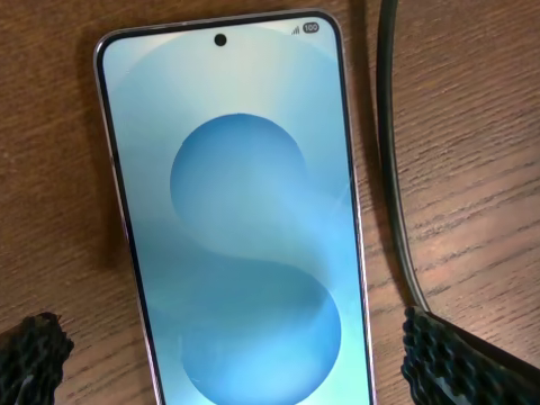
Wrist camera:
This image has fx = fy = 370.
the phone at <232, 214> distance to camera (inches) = 4.3
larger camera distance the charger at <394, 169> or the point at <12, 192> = charger at <394, 169>
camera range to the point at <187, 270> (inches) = 4.2
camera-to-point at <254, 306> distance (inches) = 4.5
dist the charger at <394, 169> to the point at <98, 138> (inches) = 3.7
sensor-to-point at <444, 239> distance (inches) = 5.3
